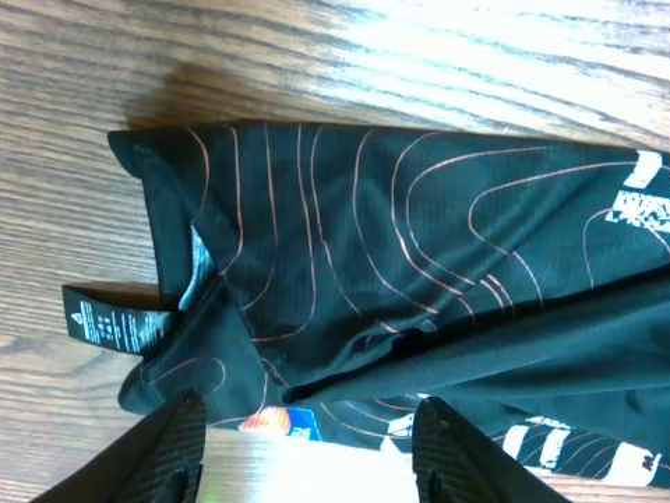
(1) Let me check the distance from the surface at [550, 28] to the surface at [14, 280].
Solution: 21.9 centimeters
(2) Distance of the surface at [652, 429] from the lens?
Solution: 22.1 centimeters
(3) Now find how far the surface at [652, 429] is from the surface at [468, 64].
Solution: 19.6 centimeters
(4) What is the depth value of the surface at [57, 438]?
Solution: 23.7 centimeters
